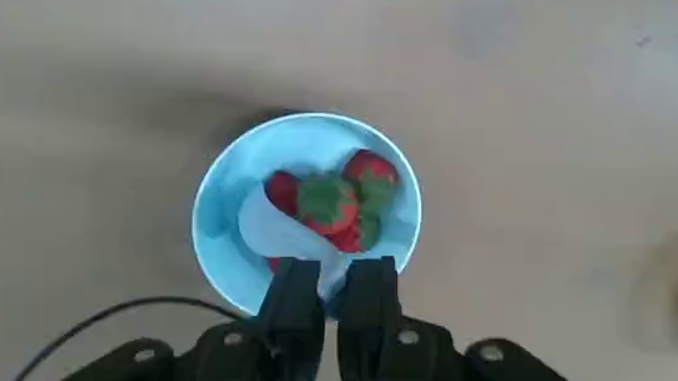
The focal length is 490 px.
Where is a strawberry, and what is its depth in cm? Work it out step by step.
Location: (327, 197)
Opposite edges: (297, 204), (357, 204)
Size in pixels = 357 - 297 = 60 px
True size ≈ 3.2 cm
Depth = focal length × true size / size in pixels = 490 × 3.2 / 60 = 26.1 cm
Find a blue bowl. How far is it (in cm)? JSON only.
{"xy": [302, 143], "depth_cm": 27.8}
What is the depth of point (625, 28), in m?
0.327
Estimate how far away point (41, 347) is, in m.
0.281
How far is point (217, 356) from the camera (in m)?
0.097
